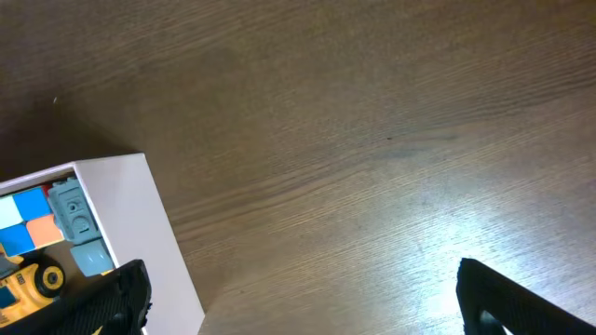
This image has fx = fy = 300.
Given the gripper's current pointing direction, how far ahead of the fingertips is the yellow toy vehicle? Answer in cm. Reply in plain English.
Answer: 13.1 cm ahead.
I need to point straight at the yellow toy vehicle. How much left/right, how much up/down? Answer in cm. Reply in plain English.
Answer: 24.1 cm to the left and 13.8 cm down to line up with the yellow toy vehicle.
